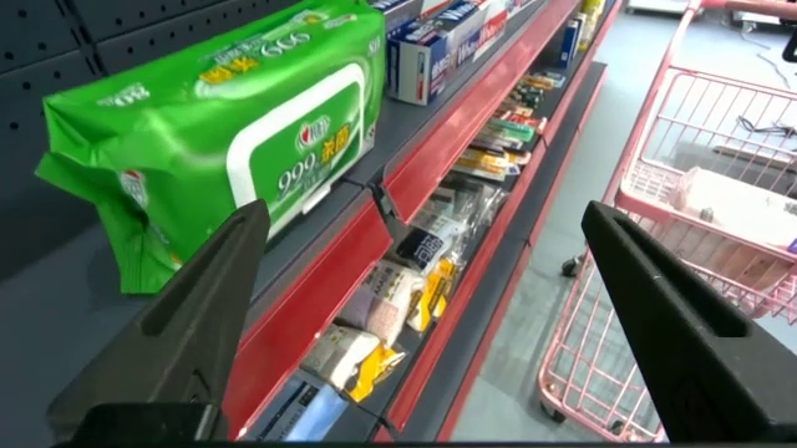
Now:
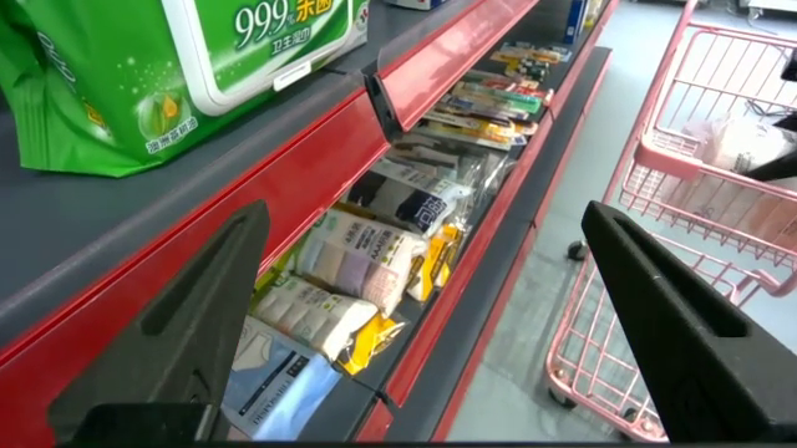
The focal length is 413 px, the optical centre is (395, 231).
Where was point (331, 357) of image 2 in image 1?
[338, 387]
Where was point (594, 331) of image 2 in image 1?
[585, 346]
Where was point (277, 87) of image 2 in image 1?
[304, 211]
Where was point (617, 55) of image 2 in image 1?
[612, 70]
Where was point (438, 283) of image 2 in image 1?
[436, 314]
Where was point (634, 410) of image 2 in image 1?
[621, 422]
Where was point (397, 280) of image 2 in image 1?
[398, 314]
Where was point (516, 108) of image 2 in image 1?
[510, 137]
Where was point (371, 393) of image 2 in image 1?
[374, 419]
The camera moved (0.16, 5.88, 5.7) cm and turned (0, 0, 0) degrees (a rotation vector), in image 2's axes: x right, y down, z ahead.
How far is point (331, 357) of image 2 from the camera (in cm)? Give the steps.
Match in image 1: (338, 387)
Lens distortion: small
With the camera's turn undone = (338, 387) rotated by (0, 0, 0) degrees = (338, 387)
Shift in y = 387 − 357 = 30 px
Pixels from centre = 387 − 231 = 156 px
Depth = (focal length × move down − pixels from centre × move ahead) ÷ shift = (413 × 5.88 − 156 × 5.7) ÷ 30 = (2428.44 − 889.2) ÷ 30 = 1539.24 ÷ 30 = 51.3 cm
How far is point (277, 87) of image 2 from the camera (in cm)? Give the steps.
Match in image 1: (304, 211)
Lens distortion: small
With the camera's turn undone = (304, 211) rotated by (0, 0, 0) degrees = (304, 211)
Shift in y = 211 − 87 = 124 px
Pixels from centre = 211 − 231 = -20 px
Depth = (focal length × move down − pixels from centre × move ahead) ÷ shift = (413 × 5.88 − (-20) × 5.7) ÷ 124 = (2428.44 − (-114)) ÷ 124 = 2542.44 ÷ 124 = 20.5 cm
